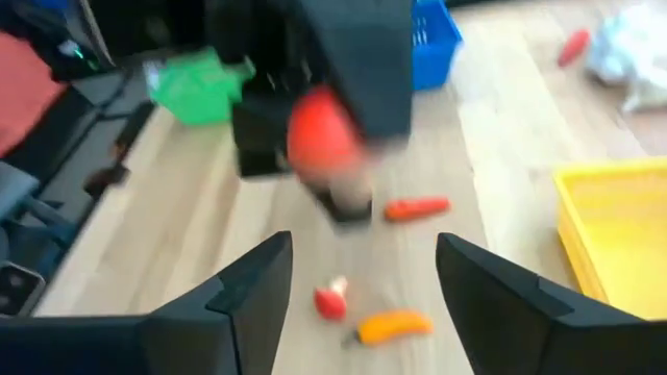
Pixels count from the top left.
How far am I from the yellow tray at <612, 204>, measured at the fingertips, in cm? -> around 22.3 centimetres
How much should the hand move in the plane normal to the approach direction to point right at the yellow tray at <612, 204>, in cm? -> 18.4 centimetres to the right; 3.6 centimetres down
